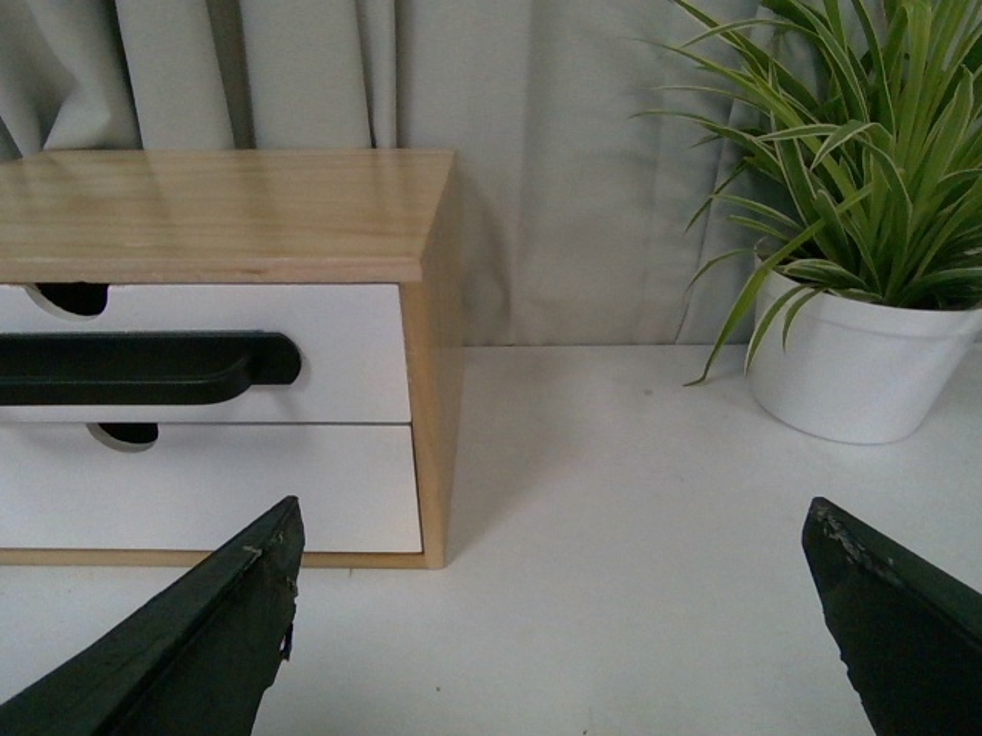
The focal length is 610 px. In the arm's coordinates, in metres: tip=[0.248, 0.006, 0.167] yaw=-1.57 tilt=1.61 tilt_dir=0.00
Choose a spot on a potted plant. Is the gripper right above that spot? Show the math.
Potted plant: at (864, 141)
Going straight down, the gripper lands: below the picture
Offset right in the picture ≈ 0.192 m
Offset up in the picture ≈ 0.269 m
Picture right, in the arm's axes = (cos(yaw), sin(yaw)) = (cos(-1.57), sin(-1.57)) = (0.001, -1.000)
Picture up, in the arm's axes = (-sin(yaw), cos(yaw)) = (1.000, 0.001)
Move = offset right × picture right + offset up × picture up = 0.192 × (0.001, -1.000) + 0.269 × (1.000, 0.001) = (0.269, -0.192) m
Target = tip + move = (0.248, 0.006) + (0.269, -0.192) = (0.517, -0.186) m
Distance to move = √(0.269² + (-0.192)²) = 0.330 m
Lined up (within 0.02 m)? 0.330 ≥ 0.02, so no
